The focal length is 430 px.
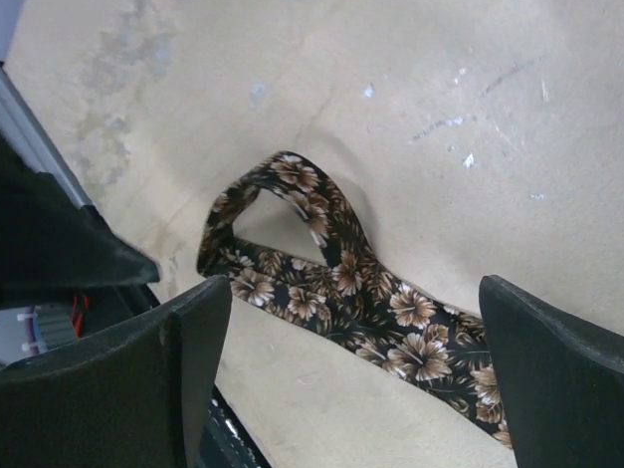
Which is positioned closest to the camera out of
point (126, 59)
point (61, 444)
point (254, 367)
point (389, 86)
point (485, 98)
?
point (61, 444)

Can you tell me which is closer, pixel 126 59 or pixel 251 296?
pixel 251 296

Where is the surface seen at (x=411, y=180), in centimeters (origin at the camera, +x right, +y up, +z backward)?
(5.3, 2.8, -22.5)

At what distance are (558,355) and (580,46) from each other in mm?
156

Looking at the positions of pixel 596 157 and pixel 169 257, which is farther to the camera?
pixel 169 257

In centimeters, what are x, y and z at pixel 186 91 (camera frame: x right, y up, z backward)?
(-9.1, 10.5, -33.1)

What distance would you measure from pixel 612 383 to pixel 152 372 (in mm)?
89

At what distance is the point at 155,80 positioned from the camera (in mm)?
352

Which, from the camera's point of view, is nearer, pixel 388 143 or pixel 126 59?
pixel 388 143

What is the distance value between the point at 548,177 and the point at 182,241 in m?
0.255

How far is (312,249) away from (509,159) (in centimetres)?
12.3

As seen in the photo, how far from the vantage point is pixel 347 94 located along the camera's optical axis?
0.813ft

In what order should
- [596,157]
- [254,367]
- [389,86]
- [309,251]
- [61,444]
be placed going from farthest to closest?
[254,367], [309,251], [389,86], [596,157], [61,444]

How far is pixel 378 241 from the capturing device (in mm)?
237

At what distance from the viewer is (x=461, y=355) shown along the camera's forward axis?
0.200 m

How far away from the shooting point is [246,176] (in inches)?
8.33

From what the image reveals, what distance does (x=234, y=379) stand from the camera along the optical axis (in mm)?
305

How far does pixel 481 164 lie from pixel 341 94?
3.65 inches

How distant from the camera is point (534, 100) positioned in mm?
188

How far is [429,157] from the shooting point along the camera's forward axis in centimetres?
21.9

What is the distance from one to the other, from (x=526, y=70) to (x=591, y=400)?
0.165 metres

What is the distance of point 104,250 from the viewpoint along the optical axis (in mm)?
222

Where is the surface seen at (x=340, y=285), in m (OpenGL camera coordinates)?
(0.015, -0.025, -0.212)
